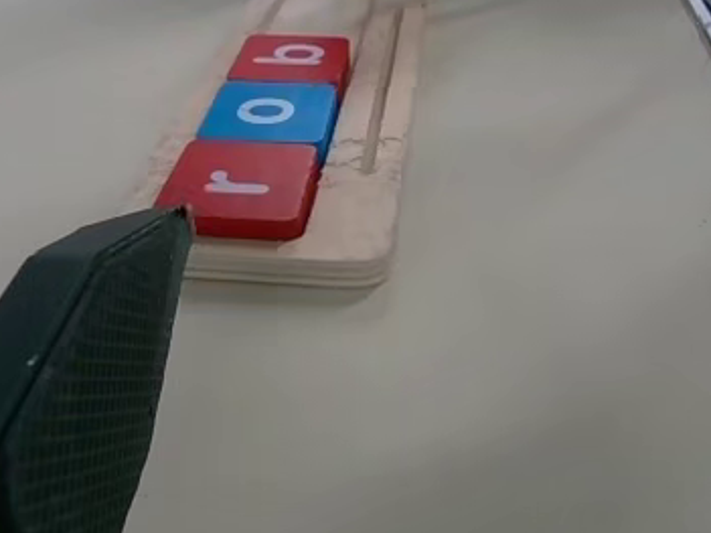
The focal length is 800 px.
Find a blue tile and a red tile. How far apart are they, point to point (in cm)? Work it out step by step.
Blue tile: at (248, 112), depth ≈ 18.9 cm
Red tile: at (242, 189), depth ≈ 16.3 cm
Difference across the image ≈ 1.9 cm
Depth difference = 18.9 − 16.3 = 2.6 cm
Distance = √(difference across the image² + depth difference²) = √(1.9² + 2.6²) = 3.2 cm
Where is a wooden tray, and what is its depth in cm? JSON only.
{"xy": [377, 11], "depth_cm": 25.2}
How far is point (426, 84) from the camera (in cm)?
22.8
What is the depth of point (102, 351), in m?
0.072
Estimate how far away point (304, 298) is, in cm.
15.2
